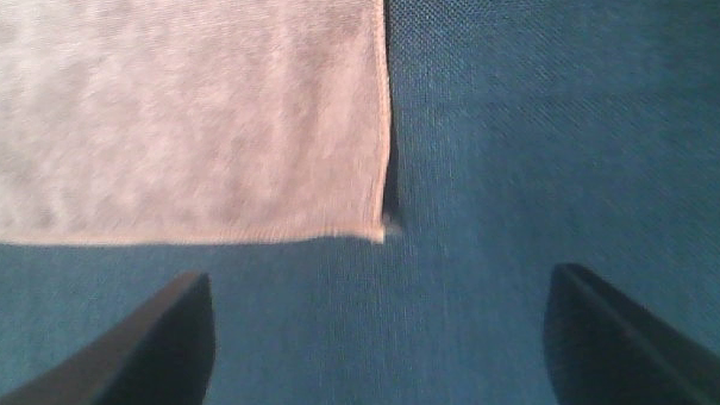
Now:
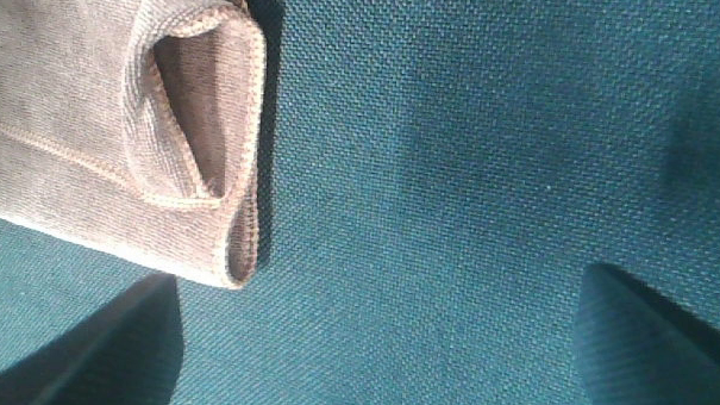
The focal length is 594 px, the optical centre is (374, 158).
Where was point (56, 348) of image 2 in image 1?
on the gripper
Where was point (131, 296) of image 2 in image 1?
on the gripper
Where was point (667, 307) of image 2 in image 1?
on the gripper
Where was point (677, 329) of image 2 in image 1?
on the gripper
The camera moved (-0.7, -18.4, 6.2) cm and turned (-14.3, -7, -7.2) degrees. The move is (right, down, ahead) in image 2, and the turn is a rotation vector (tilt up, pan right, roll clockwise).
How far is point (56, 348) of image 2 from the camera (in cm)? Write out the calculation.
Match in image 1: it moves with the camera, so can't triangulate
Estimated depth ≈ 8.8 cm
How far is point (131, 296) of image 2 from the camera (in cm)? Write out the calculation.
Match in image 1: it moves with the camera, so can't triangulate
Estimated depth ≈ 10.4 cm
